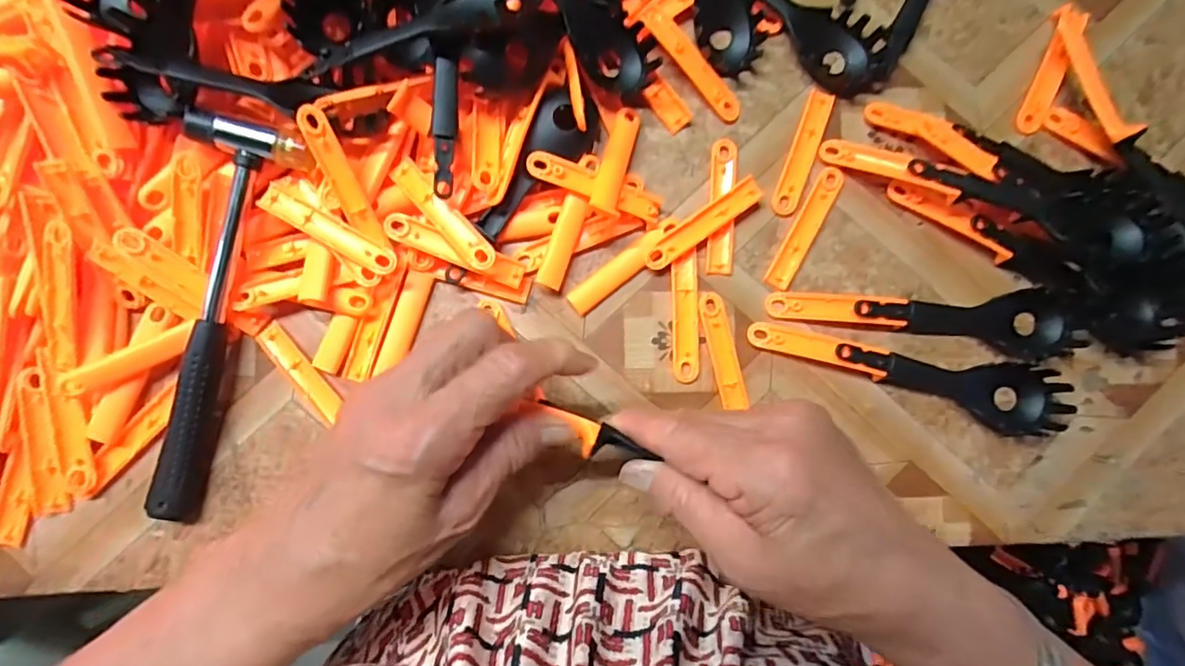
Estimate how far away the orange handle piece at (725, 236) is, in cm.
30.7
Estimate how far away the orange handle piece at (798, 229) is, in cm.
31.0
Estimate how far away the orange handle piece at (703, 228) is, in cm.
30.5
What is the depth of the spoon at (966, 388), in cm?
30.3
